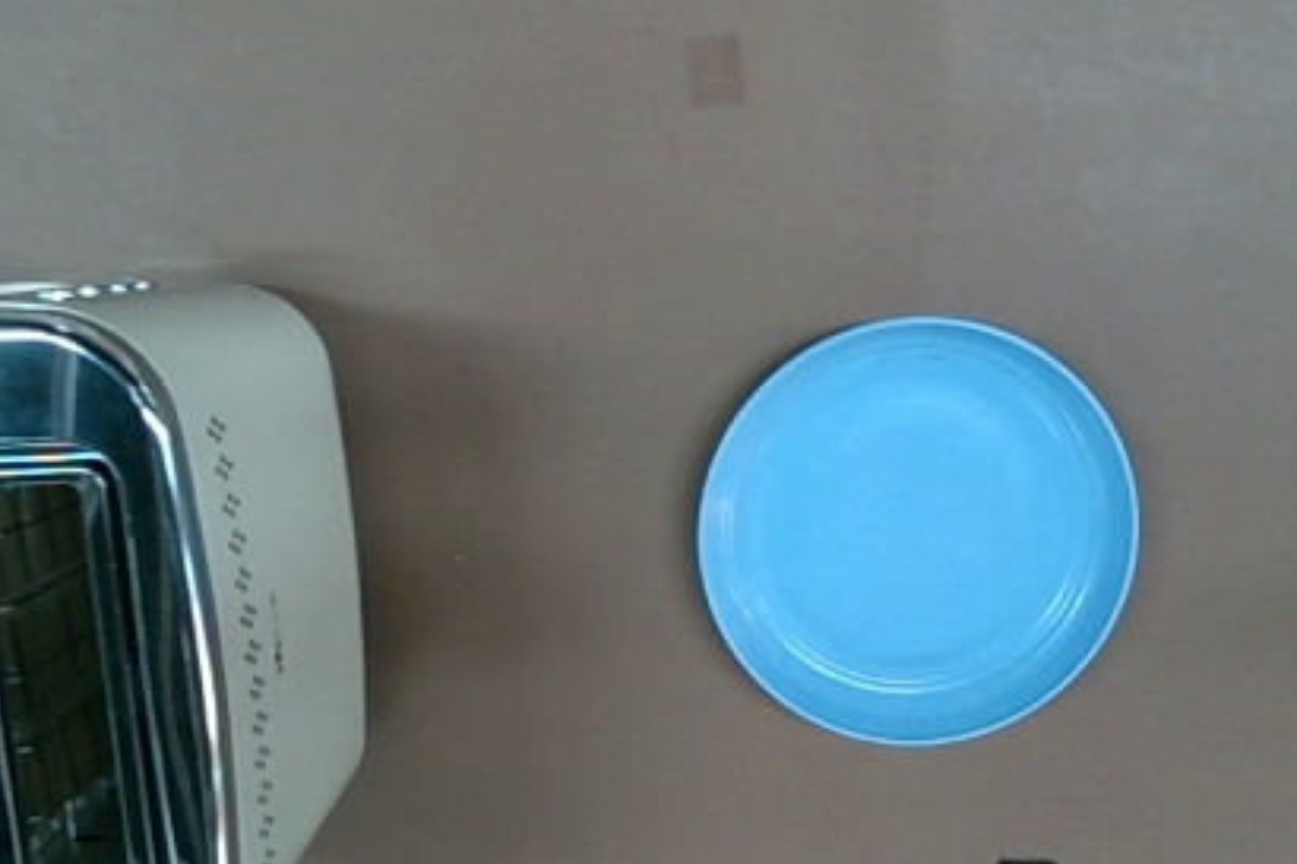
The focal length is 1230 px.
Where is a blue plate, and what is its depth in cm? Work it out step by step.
Pixel: (922, 488)
Endpoints: (700, 530), (1137, 530)
Span in the image = 1137 - 700 = 437 px
Real span ≈ 19.8 cm
Depth = focal length * real span / span in the image = 1230 * 19.8 / 437 = 55.7 cm
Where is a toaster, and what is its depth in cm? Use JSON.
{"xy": [36, 545], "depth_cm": 40.7}
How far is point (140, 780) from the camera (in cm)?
40.0
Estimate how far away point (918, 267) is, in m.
0.555
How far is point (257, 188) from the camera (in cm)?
54.4
